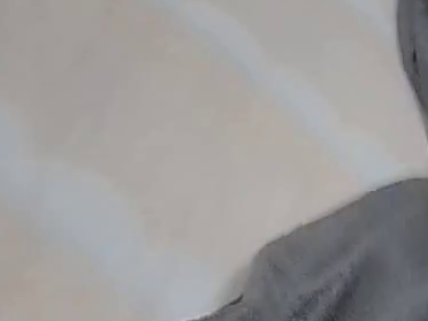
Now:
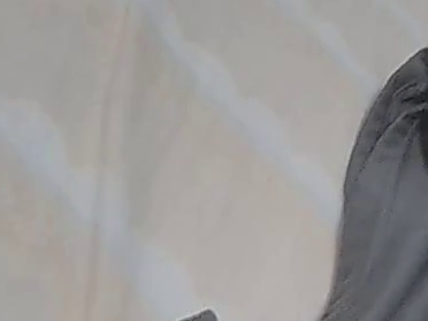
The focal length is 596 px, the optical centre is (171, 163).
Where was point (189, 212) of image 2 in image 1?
[20, 53]
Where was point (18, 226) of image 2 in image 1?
out of view
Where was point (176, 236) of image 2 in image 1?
out of view
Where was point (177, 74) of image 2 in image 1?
out of view
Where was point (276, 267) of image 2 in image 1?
[156, 125]
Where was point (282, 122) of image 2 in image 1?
out of view
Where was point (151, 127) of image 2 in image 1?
out of view
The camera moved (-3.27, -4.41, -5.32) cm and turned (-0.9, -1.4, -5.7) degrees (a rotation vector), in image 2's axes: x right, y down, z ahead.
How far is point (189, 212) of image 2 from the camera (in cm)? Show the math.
Same point in image 1: (20, 53)
Lens distortion: small
Without the rotation = (20, 53) rotated by (0.9, 1.4, 5.7) degrees = (47, 30)
Disparity in y = 30 − 212 = -182 px
Pixels from centre = 30 − 163 = -133 px
Depth = (focal length × move down − pixels from centre × move ahead) ÷ disparity = (596 × (-4.41) − (-133) × (-5.32)) ÷ (-182) = (-2628.36 − 707.56) ÷ (-182) = -3335.92 ÷ (-182) = 18.3 cm
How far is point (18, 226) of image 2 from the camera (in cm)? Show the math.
Same point in image 1: out of view, so can't triangulate
Estimated depth ≈ 15.5 cm
